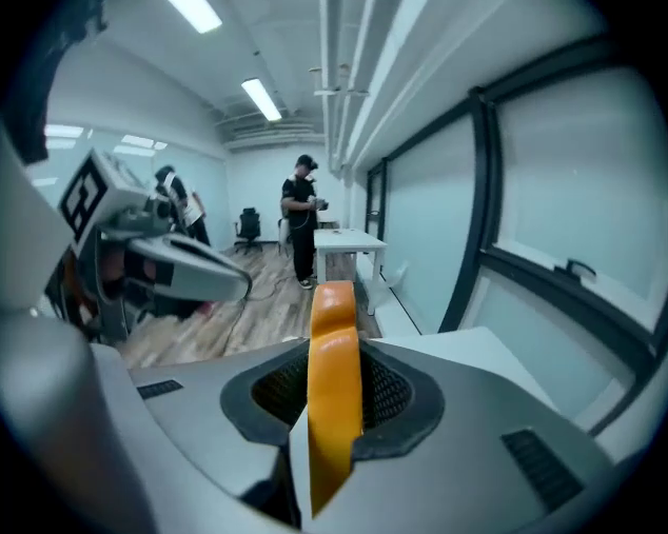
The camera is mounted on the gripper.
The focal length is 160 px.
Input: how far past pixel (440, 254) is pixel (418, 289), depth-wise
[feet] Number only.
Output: 1.0
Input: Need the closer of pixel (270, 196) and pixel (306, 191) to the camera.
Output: pixel (306, 191)
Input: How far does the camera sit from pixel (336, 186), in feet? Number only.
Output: 12.2
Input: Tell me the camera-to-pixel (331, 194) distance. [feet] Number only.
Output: 12.3
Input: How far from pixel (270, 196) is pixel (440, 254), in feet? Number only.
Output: 13.0
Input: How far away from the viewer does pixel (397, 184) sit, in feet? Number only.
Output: 5.6
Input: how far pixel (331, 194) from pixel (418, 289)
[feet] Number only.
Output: 10.7
